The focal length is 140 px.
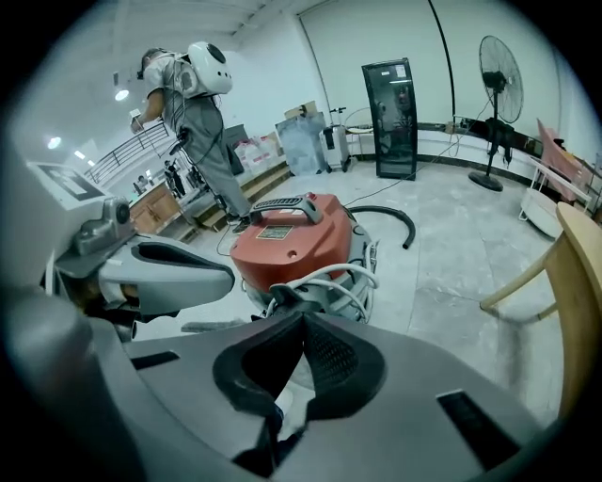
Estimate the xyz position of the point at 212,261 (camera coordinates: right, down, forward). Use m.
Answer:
(-0.089, 0.018, 0.123)

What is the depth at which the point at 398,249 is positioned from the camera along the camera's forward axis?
25.18 inches

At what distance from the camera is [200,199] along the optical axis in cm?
201.0

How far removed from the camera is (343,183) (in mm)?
1400

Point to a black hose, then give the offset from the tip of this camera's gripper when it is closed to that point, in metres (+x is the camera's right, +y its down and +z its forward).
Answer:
(412, 232), offset (0.592, -0.107, 0.550)

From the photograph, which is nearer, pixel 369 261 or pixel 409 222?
pixel 369 261

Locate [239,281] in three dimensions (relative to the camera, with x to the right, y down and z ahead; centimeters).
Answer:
(-38.5, 23.2, 78.5)

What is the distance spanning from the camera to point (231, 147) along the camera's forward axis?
208.5 cm

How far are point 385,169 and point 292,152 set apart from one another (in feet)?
4.237

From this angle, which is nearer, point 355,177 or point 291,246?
point 291,246

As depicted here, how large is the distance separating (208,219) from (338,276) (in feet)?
5.940

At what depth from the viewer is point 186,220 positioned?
151.1 centimetres

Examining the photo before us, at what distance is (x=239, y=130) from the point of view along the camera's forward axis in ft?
6.823

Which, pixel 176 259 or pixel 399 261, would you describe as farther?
pixel 399 261

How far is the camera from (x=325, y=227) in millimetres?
222

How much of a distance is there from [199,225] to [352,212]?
1.806 metres

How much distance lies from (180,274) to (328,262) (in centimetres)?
18.0

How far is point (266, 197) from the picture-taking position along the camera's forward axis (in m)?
1.729
